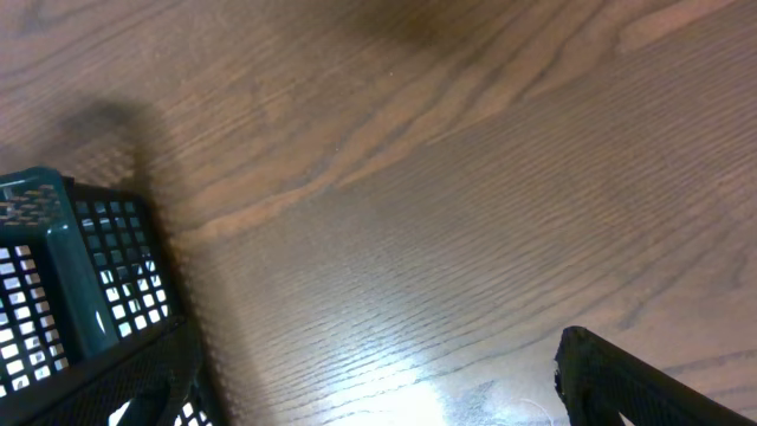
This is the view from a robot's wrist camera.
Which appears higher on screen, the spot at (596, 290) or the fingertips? In the camera image, the spot at (596, 290) appears higher than the fingertips.
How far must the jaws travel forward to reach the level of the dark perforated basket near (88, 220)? The dark perforated basket near (88, 220): 15.6cm.
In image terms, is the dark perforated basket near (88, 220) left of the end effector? yes
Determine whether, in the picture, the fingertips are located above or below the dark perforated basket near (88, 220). The fingertips appear below the dark perforated basket near (88, 220) in the picture.
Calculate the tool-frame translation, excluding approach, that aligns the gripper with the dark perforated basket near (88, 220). It's 19.3cm to the left and 4.0cm down.
